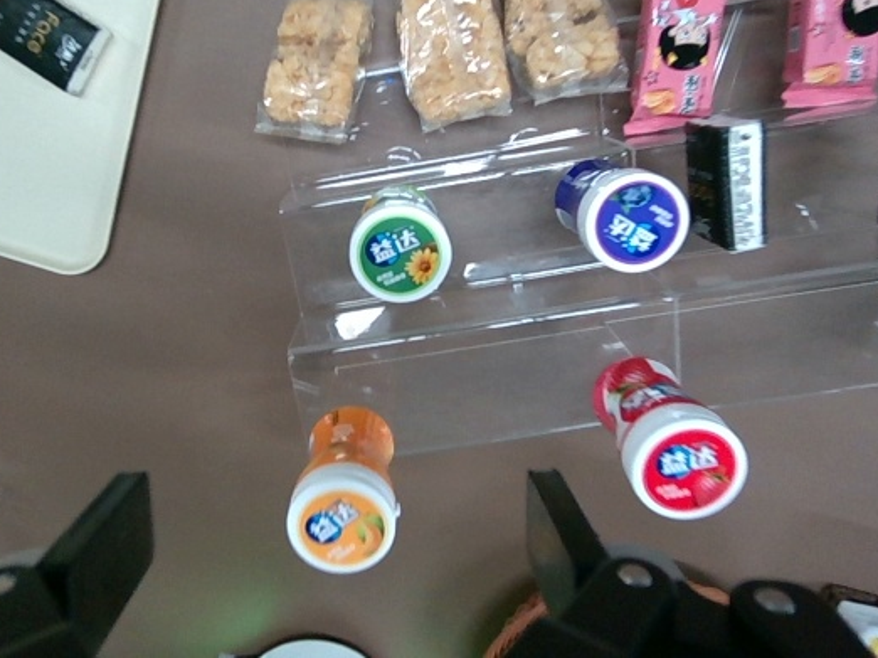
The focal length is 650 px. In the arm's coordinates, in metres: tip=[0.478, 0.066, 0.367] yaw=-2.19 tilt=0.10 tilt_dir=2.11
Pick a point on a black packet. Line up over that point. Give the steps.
Black packet: at (32, 27)
Where the gripper would land: (384, 269)
Gap right in the picture ≈ -0.255 m
Gap up in the picture ≈ 0.148 m
Picture right, in the arm's axes = (cos(yaw), sin(yaw)) = (cos(-2.19), sin(-2.19)) = (-0.580, -0.814)
Picture up, in the arm's axes = (-sin(yaw), cos(yaw)) = (0.814, -0.580)
Move = gap right · picture right + gap up · picture up = -0.255 · (-0.580, -0.814) + 0.148 · (0.814, -0.580) = (0.268, 0.122) m
Target = tip + move = (0.478, 0.066) + (0.268, 0.122) = (0.746, 0.188) m
Distance to move = √(0.268² + 0.122²) = 0.294 m
Lined up already (within 0.02 m)? 0.294 ≥ 0.02, so no
